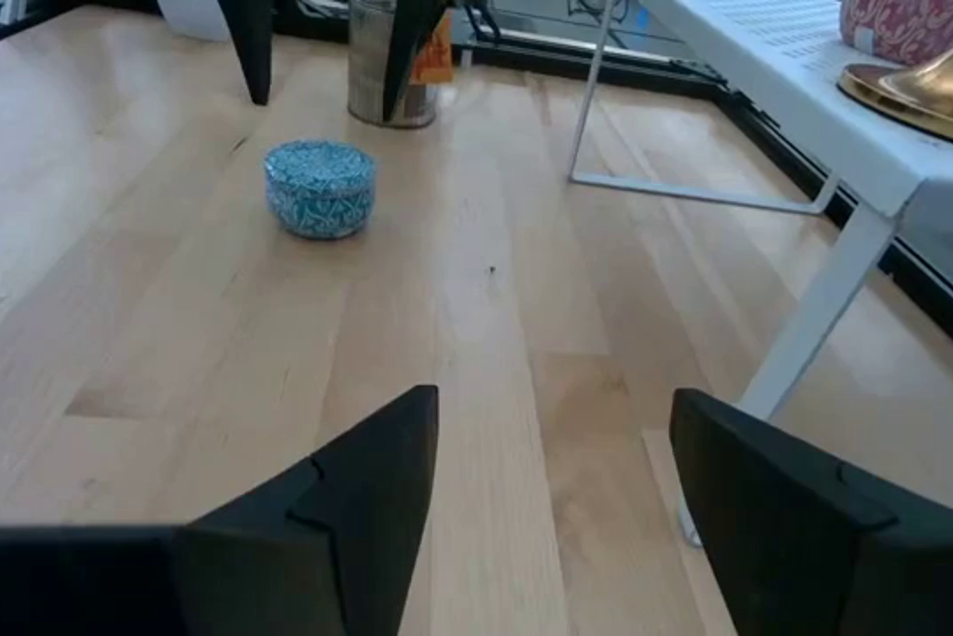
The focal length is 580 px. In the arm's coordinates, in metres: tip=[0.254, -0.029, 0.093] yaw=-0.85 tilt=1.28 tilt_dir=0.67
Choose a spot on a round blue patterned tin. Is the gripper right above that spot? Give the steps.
Round blue patterned tin: pixel (320, 170)
Going straight down, the gripper lands: below the image
Gap right in the image ≈ -0.107 m
Gap up in the image ≈ 0.226 m
Image right, in the arm's axes = (cos(yaw), sin(yaw)) = (cos(-0.85), sin(-0.85)) = (0.660, -0.751)
Image up, in the arm's axes = (-sin(yaw), cos(yaw)) = (0.751, 0.660)
Move = gap right · image right + gap up · image up = -0.107 · (0.660, -0.751) + 0.226 · (0.751, 0.660) = (0.099, 0.230) m
Target = tip + move = (0.254, -0.029) + (0.099, 0.230) = (0.353, 0.201) m
Length of the move = √(0.099² + 0.230²) = 0.250 m
Lined up (within 0.02 m)? 0.250 ≥ 0.02, so no
